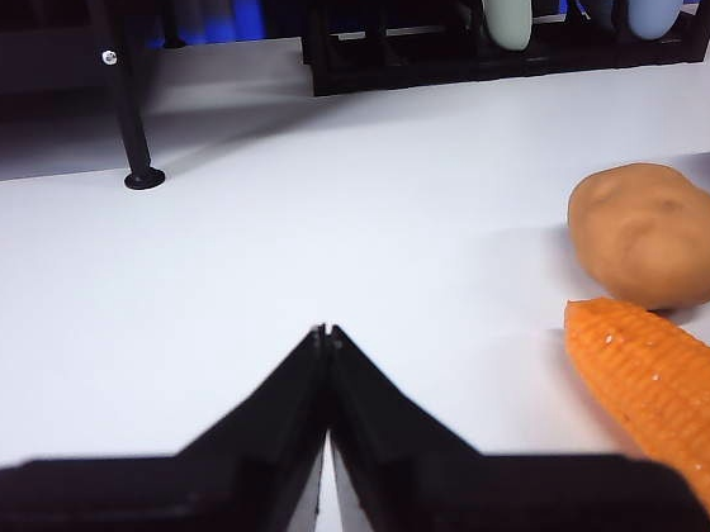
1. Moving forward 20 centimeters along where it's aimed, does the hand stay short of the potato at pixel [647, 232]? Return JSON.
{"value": false}
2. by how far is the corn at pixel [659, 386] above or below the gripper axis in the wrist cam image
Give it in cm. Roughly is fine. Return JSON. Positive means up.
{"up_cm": -5}
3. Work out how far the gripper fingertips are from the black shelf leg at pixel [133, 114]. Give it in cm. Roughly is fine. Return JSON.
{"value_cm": 30}
